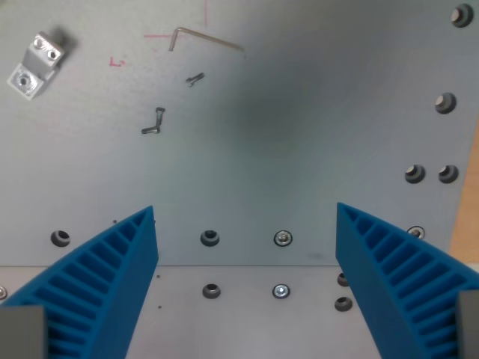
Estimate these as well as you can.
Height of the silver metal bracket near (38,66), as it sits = 3 cm
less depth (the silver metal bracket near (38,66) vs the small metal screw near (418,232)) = the silver metal bracket
